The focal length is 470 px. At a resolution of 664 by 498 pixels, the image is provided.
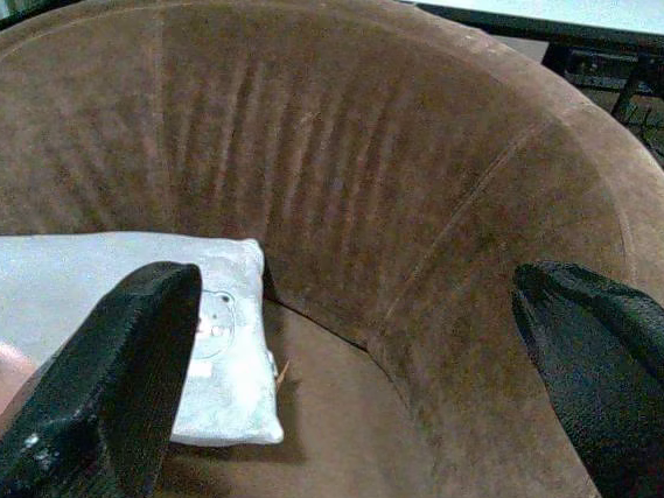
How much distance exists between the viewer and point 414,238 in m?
0.513

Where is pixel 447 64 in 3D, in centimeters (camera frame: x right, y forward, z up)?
(12.1, 50.2, 19.4)

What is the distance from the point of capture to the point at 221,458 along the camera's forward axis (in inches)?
18.45

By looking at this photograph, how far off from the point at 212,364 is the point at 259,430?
0.227 ft

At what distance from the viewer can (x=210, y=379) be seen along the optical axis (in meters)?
0.409

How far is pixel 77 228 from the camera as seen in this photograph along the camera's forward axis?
1.938 feet

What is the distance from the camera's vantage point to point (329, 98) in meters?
0.539

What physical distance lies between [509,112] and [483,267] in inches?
6.16

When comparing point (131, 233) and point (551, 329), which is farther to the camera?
point (131, 233)

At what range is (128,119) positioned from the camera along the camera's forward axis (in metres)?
0.574

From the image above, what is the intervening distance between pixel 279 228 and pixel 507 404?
323 mm

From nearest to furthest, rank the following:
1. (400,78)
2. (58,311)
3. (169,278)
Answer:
(169,278)
(58,311)
(400,78)

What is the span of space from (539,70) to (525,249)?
20.8cm

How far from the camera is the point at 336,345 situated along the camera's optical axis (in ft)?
2.000

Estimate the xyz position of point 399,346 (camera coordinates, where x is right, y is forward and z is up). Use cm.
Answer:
(7.5, 54.2, -11.0)

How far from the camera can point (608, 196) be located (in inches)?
15.91

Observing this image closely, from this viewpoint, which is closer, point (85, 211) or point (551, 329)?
point (551, 329)

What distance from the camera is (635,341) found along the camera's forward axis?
70 millimetres

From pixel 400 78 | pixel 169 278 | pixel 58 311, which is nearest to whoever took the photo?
pixel 169 278

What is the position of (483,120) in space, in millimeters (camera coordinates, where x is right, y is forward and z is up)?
(150, 476, 128)

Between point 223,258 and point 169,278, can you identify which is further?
point 223,258

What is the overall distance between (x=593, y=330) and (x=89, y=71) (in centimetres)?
61.6

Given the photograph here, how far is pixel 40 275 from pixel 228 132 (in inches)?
10.19
